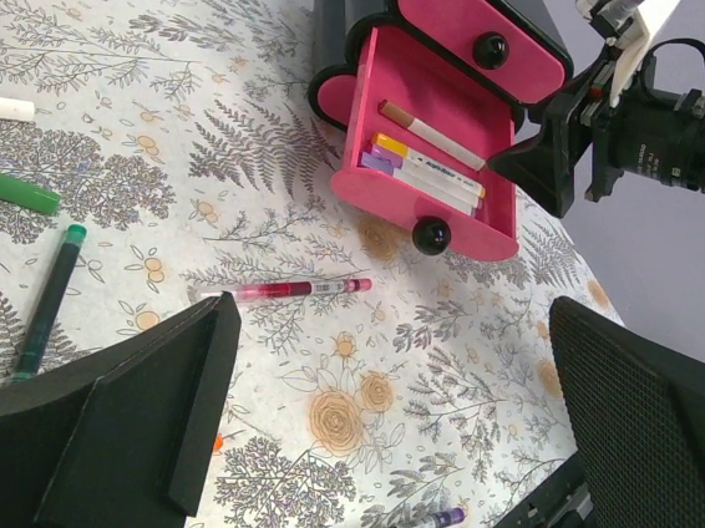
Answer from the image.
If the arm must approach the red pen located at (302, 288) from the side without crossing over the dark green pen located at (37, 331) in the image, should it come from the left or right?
Right.

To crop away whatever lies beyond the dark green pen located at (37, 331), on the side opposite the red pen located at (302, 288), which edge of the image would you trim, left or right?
Left.

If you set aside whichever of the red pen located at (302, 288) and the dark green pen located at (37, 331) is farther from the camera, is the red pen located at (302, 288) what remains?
No.

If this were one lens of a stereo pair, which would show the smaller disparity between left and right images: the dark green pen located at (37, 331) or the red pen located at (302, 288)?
The red pen.

